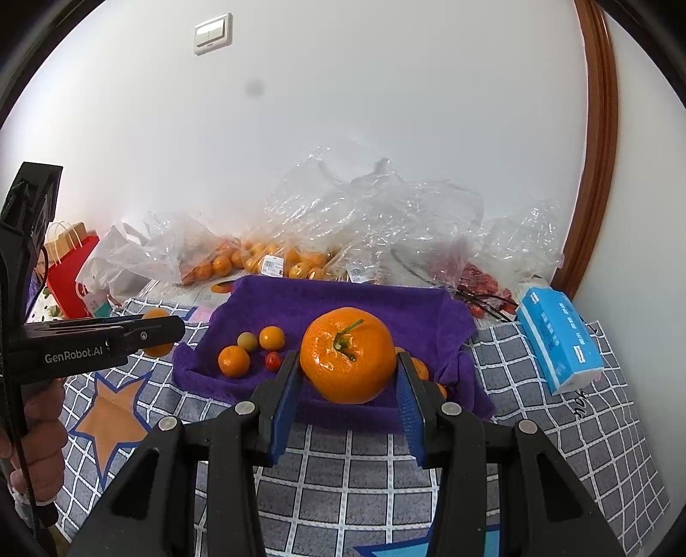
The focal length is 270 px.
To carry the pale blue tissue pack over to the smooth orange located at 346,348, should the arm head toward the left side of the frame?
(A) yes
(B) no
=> (A)
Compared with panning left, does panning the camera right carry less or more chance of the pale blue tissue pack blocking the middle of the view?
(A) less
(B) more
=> (B)
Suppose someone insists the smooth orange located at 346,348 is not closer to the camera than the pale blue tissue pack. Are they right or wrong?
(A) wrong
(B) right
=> (A)
